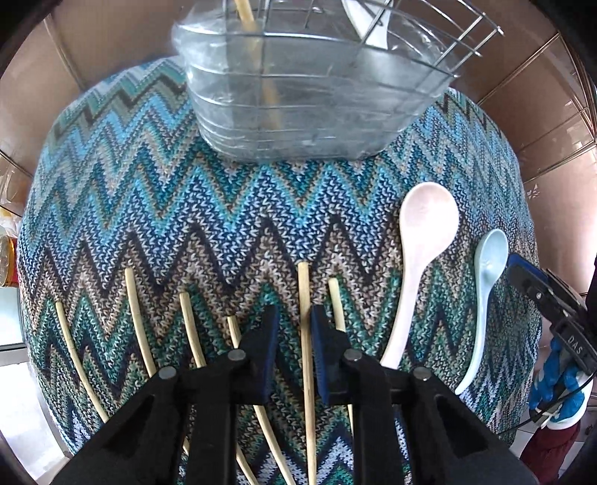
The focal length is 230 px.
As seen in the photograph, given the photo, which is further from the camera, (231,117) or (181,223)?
(181,223)

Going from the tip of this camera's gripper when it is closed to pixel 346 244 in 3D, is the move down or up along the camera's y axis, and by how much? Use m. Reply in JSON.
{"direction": "up", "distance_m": 0.039}

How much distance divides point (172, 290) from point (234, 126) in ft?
0.305

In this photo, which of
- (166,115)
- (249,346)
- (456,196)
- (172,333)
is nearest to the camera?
(249,346)

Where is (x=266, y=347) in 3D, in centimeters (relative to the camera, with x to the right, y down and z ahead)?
(-1.1, 3.8, 8.4)

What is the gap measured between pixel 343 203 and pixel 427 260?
70 millimetres

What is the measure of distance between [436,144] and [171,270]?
9.29 inches

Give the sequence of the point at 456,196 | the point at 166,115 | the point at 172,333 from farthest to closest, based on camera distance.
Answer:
1. the point at 456,196
2. the point at 166,115
3. the point at 172,333

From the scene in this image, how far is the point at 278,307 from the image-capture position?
0.393 ft

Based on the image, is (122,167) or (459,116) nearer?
(122,167)

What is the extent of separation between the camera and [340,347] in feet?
0.269

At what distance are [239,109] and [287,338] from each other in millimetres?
119

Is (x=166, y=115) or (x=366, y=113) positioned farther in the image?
(x=166, y=115)

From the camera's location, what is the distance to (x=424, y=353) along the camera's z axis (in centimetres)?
13.4

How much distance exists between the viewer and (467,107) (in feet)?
0.631

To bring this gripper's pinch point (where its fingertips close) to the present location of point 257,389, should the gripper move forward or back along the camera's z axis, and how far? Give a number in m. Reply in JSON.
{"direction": "back", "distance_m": 0.064}

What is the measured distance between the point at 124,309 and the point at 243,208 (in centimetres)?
9.6

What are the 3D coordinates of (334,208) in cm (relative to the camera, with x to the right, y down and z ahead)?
(2.4, -2.6, 13.8)

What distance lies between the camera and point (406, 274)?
135 mm

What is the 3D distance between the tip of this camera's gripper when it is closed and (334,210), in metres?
0.064

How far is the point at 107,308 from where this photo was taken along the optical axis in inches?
4.01

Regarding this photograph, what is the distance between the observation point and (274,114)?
9.3 cm

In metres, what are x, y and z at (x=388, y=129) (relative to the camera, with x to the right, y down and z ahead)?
(0.056, -0.074, 0.117)

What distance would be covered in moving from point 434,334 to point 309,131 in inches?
6.25

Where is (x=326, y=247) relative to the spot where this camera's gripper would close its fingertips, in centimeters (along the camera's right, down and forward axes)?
(1.8, -3.7, 0.3)

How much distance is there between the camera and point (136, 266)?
0.364ft

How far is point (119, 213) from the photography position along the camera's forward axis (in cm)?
11.2
